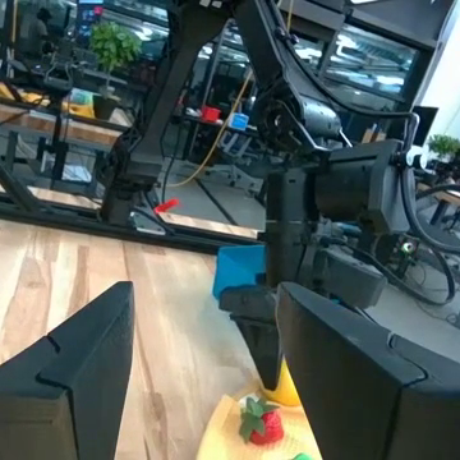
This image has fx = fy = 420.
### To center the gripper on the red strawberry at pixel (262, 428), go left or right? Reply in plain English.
Right for the red strawberry at pixel (262, 428).

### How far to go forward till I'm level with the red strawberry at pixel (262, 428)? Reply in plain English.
That'd be 164 millimeters.

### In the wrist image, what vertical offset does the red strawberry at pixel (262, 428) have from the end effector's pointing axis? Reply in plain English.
Go 216 millimeters down.

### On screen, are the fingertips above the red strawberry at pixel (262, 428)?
Yes.

